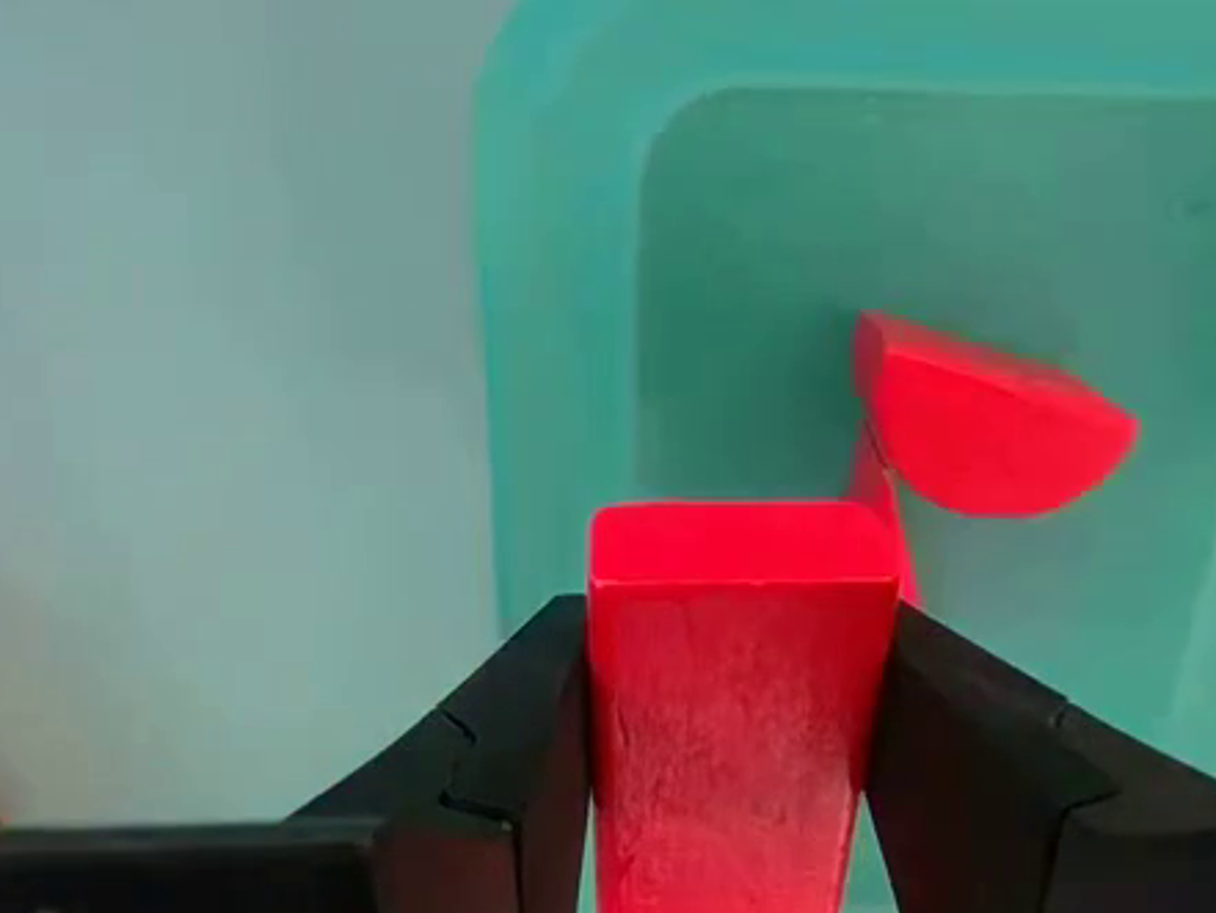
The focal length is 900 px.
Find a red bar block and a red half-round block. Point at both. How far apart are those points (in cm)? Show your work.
Red bar block: pixel (732, 746), depth ≈ 9.3 cm
Red half-round block: pixel (991, 423), depth ≈ 13.0 cm
Difference across the image ≈ 5.5 cm
Depth difference = 13.0 - 9.3 = 3.7 cm
Straight-line distance = √(difference across the image² + depth difference²) = √(5.5² + 3.7²) = 6.6 cm
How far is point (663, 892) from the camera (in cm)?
10.4
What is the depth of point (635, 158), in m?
0.150
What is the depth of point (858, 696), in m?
0.090
